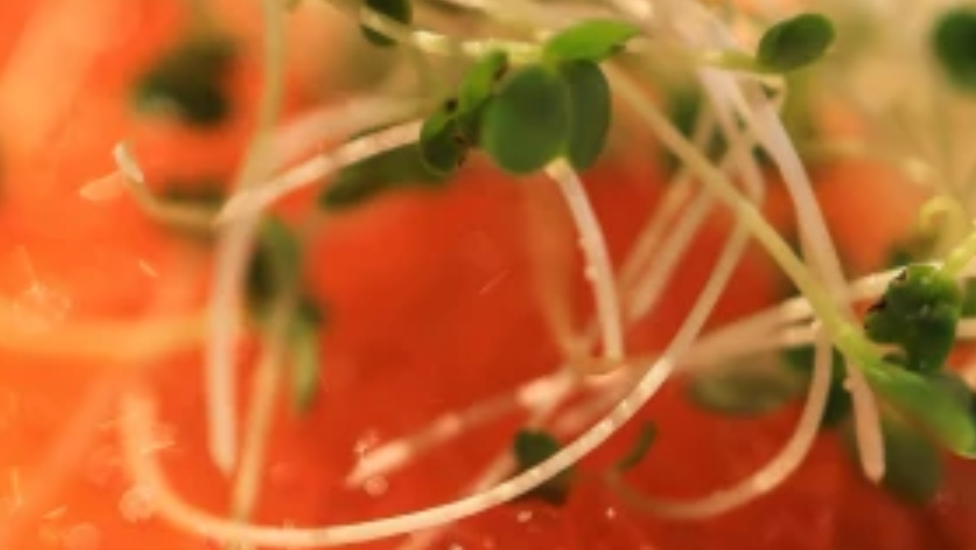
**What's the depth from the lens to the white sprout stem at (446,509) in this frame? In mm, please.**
131 mm

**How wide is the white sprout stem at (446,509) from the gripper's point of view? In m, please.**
0.001 m

